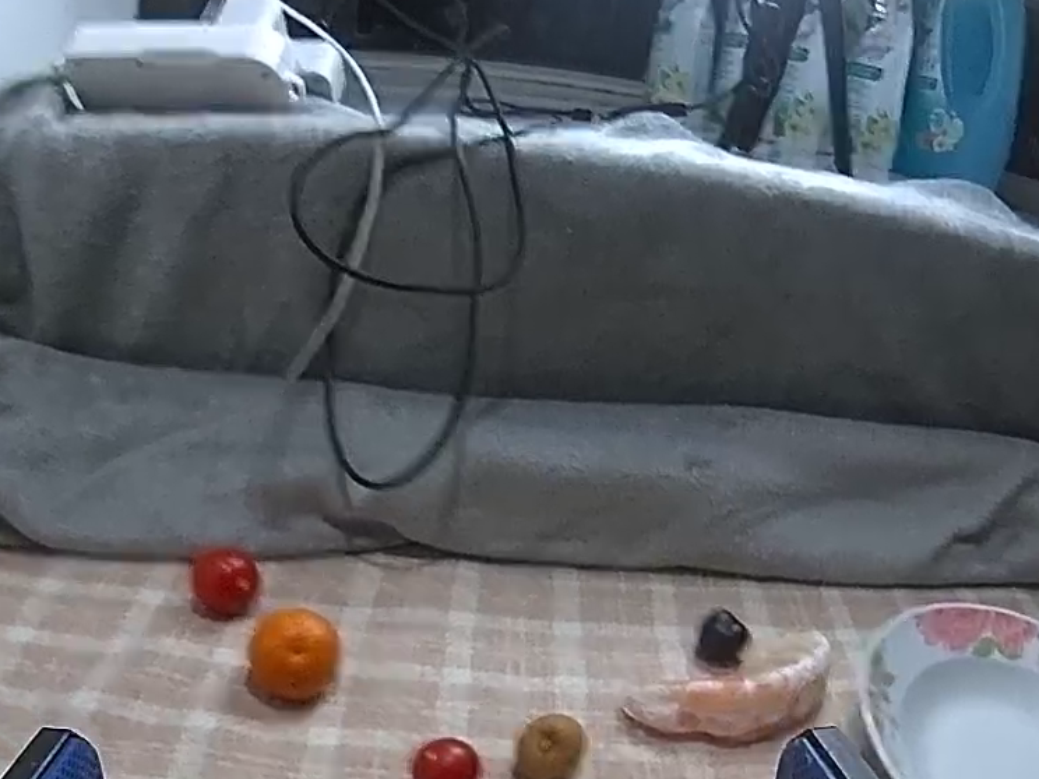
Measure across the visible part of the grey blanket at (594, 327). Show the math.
Real size ~ 21.9 cm
Endpoints: (585, 563), (602, 128)
Size in the image = sqrt((602 - 585)**2 + (563 - 128)**2) = 435 px
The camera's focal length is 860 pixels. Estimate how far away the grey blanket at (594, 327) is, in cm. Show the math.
Distance from the camera = focal length * real size / size in the image = 860 * 21.9 / 435 = 43.3 cm
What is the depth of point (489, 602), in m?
0.40
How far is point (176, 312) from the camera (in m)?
0.42
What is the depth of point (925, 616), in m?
0.36
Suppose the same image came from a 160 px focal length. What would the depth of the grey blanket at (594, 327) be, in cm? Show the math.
Distance from the camera = focal length * real size / size in the image = 160 * 21.9 / 435 = 8.1 cm
